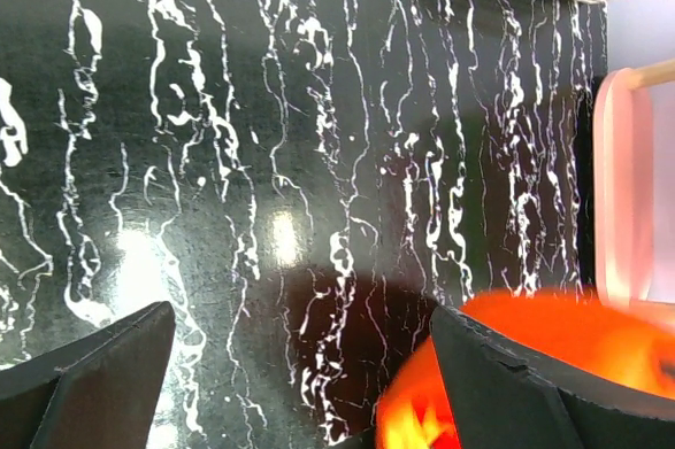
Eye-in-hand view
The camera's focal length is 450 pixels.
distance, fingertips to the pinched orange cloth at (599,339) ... 0.205m
